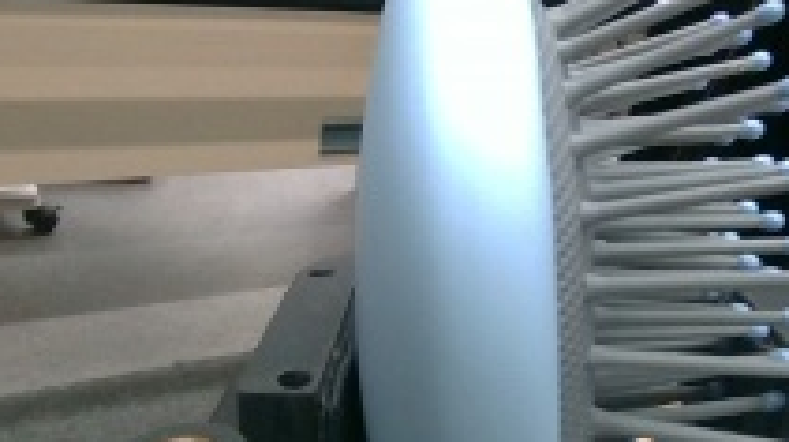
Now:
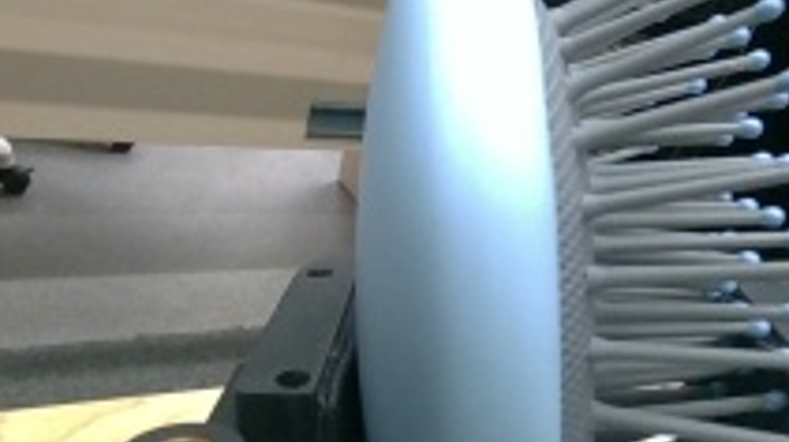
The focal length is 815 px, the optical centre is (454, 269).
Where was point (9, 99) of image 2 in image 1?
[28, 147]
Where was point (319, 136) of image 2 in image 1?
[333, 152]
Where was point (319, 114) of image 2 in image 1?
[331, 130]
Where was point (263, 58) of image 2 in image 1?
[272, 82]
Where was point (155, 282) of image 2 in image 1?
[187, 308]
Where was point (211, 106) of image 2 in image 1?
[225, 134]
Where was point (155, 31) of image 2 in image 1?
[165, 68]
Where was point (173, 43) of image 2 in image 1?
[184, 77]
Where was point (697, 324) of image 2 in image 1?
moved
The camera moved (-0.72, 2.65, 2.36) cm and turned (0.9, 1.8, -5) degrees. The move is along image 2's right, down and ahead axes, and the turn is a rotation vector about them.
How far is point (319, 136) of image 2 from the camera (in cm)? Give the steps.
Same point in image 1: (333, 152)
Lens distortion: small
Corrected for the turn = (333, 152) rotated by (-0.9, -1.8, 5) degrees = (317, 153)
Disparity in y = 153 - 136 = 17 px
Pixels from centre = 153 - 269 = -116 px
Depth = (focal length × move down - pixels from centre × move ahead) / disparity = (815 × 2.65 - (-116) × 2.36) / 17 = (2159.75 - (-273.76)) / 17 = 2433.51 / 17 = 143.1 cm
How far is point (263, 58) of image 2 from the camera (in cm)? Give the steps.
Same point in image 1: (272, 82)
Lens distortion: small
Corrected for the turn = (272, 82) rotated by (-0.9, -1.8, 5) degrees = (262, 78)
Disparity in y = 78 - 58 = 20 px
Pixels from centre = 78 - 269 = -191 px
Depth = (focal length × move down - pixels from centre × move ahead) / disparity = (815 × 2.65 - (-191) × 2.36) / 20 = (2159.75 - (-450.76)) / 20 = 2610.51 / 20 = 130.5 cm
